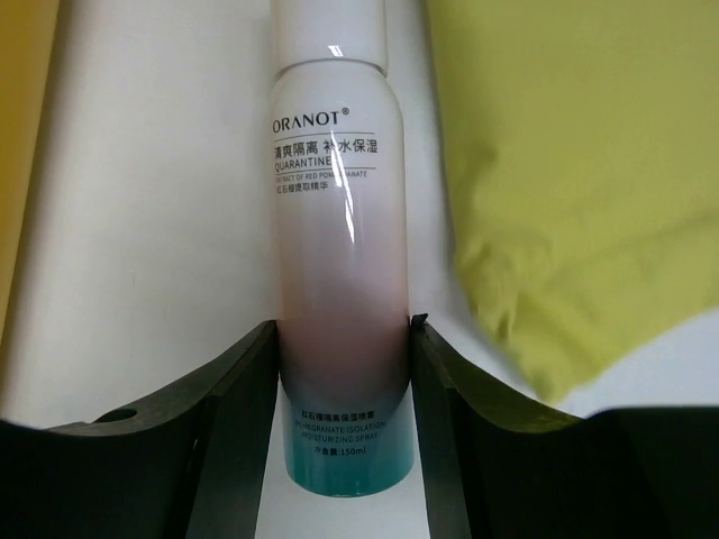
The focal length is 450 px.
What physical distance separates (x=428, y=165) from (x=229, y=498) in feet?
0.402

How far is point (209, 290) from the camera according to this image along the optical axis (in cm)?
17.3

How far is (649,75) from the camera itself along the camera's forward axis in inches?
5.06

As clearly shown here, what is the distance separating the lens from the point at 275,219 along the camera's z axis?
134mm

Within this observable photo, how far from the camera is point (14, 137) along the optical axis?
0.470ft

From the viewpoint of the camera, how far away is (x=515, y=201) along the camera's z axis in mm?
135

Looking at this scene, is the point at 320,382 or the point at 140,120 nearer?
the point at 320,382

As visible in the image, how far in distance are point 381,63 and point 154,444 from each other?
11.3cm

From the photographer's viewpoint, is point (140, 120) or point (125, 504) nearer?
point (125, 504)

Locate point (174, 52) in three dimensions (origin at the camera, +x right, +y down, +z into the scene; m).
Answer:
(-0.068, -0.081, 0.161)

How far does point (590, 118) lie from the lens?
0.131m

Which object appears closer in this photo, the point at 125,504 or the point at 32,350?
the point at 125,504

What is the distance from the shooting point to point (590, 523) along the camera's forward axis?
3.8cm

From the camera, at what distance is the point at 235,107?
0.531ft

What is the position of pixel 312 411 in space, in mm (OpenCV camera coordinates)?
(-14, 41, 131)

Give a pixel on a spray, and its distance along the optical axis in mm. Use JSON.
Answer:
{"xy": [337, 258], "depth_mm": 124}

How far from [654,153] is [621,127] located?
0.043 ft

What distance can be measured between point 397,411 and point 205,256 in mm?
94
